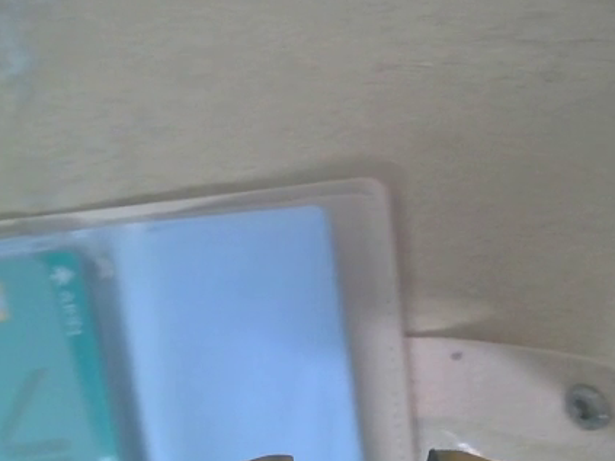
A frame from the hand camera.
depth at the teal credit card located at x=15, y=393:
169 millimeters
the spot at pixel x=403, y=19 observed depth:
142 millimeters
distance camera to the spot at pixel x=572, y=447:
140 millimeters
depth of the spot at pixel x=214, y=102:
154 millimeters
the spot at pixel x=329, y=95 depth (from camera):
147 millimeters
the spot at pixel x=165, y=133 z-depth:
157 millimeters
